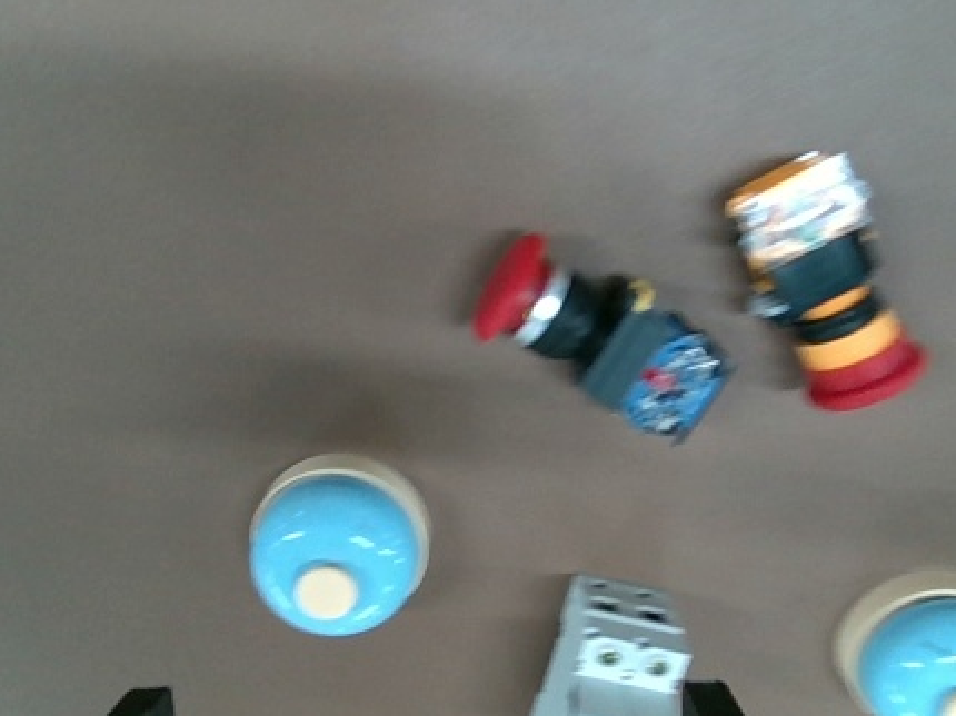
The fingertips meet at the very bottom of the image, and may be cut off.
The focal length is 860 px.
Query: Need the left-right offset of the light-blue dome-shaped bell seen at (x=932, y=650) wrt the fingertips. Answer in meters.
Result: 0.170 meters right
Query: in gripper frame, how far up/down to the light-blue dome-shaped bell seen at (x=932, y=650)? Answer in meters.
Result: 0.049 meters down
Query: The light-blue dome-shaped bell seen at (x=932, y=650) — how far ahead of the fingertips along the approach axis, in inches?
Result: about 5.2 inches
